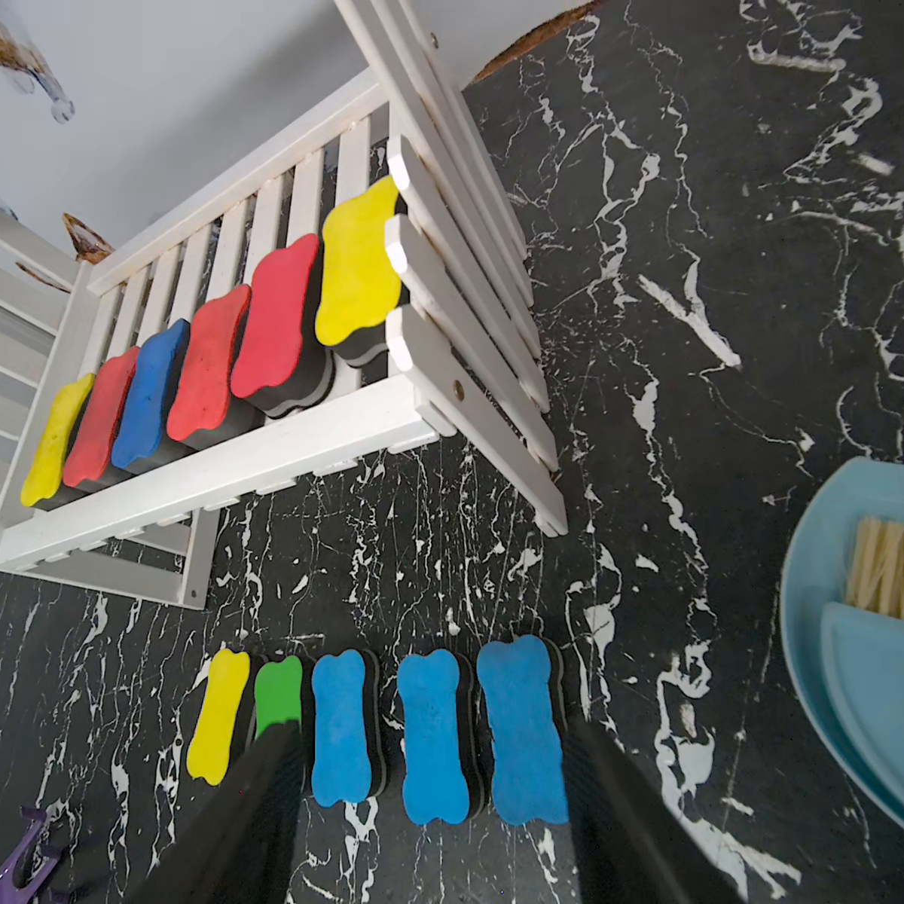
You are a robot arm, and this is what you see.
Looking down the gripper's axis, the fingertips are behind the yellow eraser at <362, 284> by 132 mm.
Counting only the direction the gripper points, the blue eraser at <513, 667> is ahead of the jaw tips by 113 mm.
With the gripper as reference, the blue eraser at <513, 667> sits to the right.
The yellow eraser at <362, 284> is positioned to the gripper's left.
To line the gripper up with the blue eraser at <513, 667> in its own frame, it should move 36 mm to the right and 103 mm down.
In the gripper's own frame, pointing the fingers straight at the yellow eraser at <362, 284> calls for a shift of 28 mm to the left and 58 mm up.
